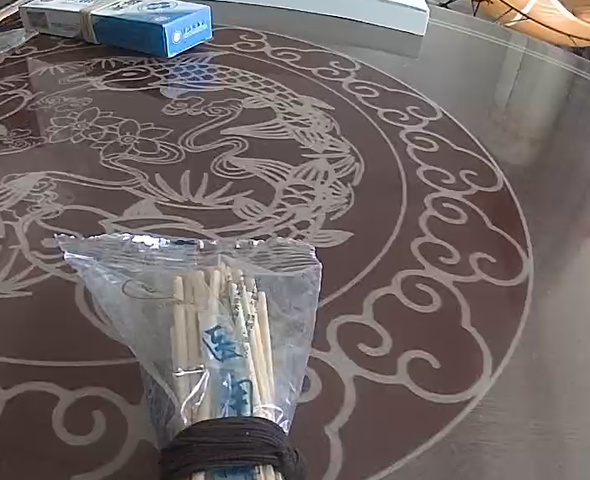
What's the camera's distance to the surface at (555, 416)? Tell me briefly. That's 14.0 cm.
What's the z-distance of the surface at (433, 114) from the camera? Tell me briefly. It's about 27.5 cm away.
If I'm looking through this camera, how far away is the surface at (542, 65)? Tell me briefly. The depth is 41.5 cm.
Need depth of the surface at (11, 147) from the camera. Tell me briefly. 20.4 cm or so.
How far is the surface at (405, 238) from me, looking through this camera? Tell me briefly. 18.8 cm, roughly.
Determine whether the surface at (24, 295) is positioned at a distance of less than 6.6 cm from the camera. (yes/no) No
For this image, determine the depth of the surface at (78, 434). Tell me briefly. Its depth is about 11.3 cm.
